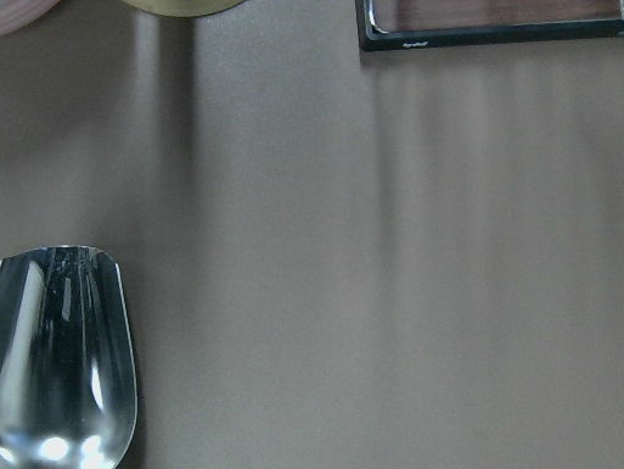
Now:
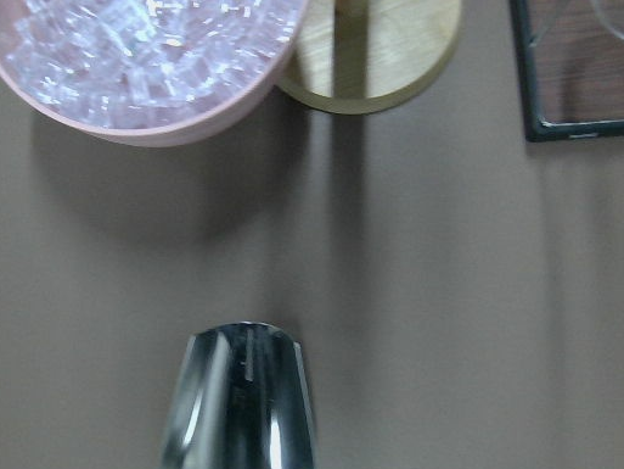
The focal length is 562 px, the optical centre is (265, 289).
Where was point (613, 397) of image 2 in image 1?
[440, 310]
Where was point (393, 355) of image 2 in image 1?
[226, 275]
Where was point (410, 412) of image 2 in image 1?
[244, 333]
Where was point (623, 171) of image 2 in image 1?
[455, 83]
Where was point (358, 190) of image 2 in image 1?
[187, 100]
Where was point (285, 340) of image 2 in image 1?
[106, 263]
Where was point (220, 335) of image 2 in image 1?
[31, 260]
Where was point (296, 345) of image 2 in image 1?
[117, 268]
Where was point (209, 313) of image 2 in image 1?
[26, 236]
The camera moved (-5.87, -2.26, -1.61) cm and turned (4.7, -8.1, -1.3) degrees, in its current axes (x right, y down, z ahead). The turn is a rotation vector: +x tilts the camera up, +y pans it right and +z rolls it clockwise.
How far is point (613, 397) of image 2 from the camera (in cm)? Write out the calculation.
In image 1: (440, 310)
Lens distortion: small
Corrected for the turn = (440, 310) rotated by (-4.7, 8.1, 1.3) degrees = (532, 364)
Disparity in x = 532 - 613 = -81 px
Pixels from centre = 532 - 265 = 267 px
Depth = (focal length * move right - pixels from centre * move ahead) / disparity = (562 * (-5.87) - 267 * (-1.61)) / (-81) = (-3298.94 - (-429.87)) / (-81) = -2869.07 / (-81) = 35.4 cm
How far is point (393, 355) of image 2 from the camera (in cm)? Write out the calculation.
In image 1: (226, 275)
Lens distortion: small
Corrected for the turn = (226, 275) rotated by (-4.7, 8.1, 1.3) degrees = (305, 321)
Disparity in x = 305 - 393 = -88 px
Pixels from centre = 305 - 265 = 40 px
Depth = (focal length * move right - pixels from centre * move ahead) / disparity = (562 * (-5.87) - 40 * (-1.61)) / (-88) = (-3298.94 - (-64.4)) / (-88) = -3234.54 / (-88) = 36.8 cm
